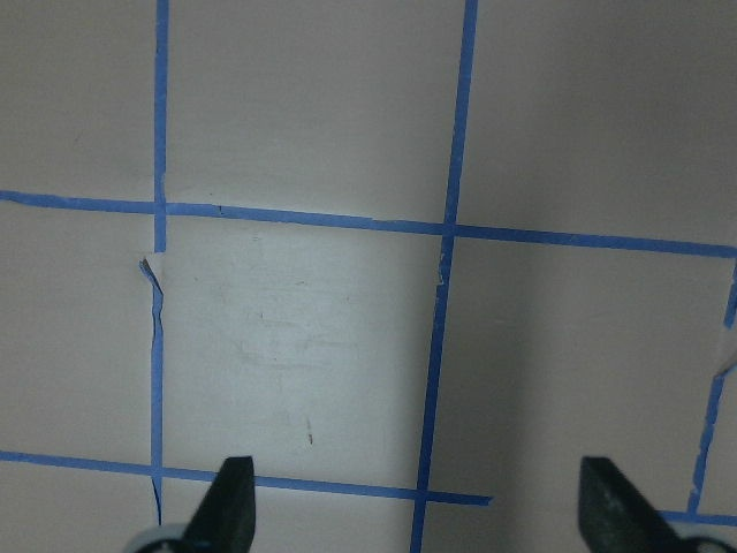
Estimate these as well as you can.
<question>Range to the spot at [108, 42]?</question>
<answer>roughly 42.4cm</answer>
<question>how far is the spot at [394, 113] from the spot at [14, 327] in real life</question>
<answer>roughly 37.9cm</answer>
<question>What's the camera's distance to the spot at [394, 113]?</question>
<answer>roughly 42.6cm</answer>
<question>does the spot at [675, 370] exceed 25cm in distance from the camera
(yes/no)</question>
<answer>yes</answer>
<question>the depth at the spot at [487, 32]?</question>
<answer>roughly 41.4cm</answer>
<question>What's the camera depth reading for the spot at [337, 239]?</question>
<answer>roughly 44.5cm</answer>
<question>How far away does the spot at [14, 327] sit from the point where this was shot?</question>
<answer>roughly 46.7cm</answer>
